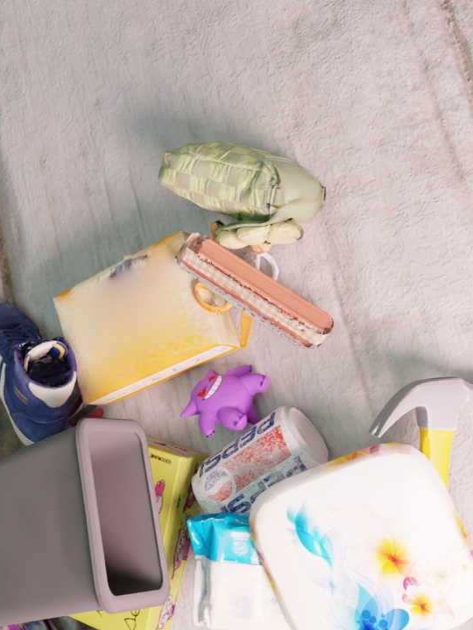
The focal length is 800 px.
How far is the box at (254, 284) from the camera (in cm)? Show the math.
Endpoints: (183, 244), (326, 337)
Physical span: about 18.3 cm
Span in the image = sqrt((326 - 183)^2 + (337 - 244)^2) = 171 px
Distance = focal length * physical span / span in the image = 800 * 18.3 / 171 = 85.6 cm
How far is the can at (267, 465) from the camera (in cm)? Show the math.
Endpoints: (198, 503), (316, 428)
Physical span: about 15.0 cm
Span in the image = sqrt((316 - 198)^2 + (503 - 428)^2) = 140 px
Distance = focal length * physical span / span in the image = 800 * 15.0 / 140 = 85.7 cm
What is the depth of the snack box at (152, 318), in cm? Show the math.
Endpoints: (81, 392), (252, 319)
Physical span: about 22.1 cm
Span in the image = sqrt((252 - 81)^2 + (392 - 319)^2) = 186 px
Distance = focal length * physical span / span in the image = 800 * 22.1 / 186 = 95.1 cm
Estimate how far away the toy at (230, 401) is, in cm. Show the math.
Endpoints: (180, 415), (257, 415)
Physical span: about 8.7 cm
Span in the image = 257 - 180 = 77 px
Distance = focal length * physical span / span in the image = 800 * 8.7 / 77 = 90.4 cm
